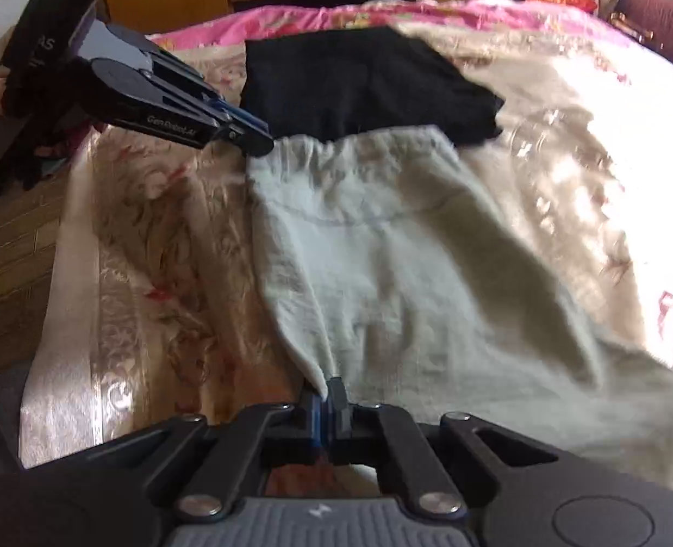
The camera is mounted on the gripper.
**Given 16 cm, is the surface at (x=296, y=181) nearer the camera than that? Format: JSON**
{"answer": false}

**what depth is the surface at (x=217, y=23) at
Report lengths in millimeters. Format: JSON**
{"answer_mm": 588}

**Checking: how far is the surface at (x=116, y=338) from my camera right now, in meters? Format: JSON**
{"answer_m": 0.21}

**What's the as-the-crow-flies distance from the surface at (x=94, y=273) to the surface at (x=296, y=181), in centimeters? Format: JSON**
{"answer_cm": 18}

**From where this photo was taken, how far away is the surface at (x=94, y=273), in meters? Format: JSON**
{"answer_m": 0.28}

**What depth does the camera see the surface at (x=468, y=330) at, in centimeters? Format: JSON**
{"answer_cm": 18}

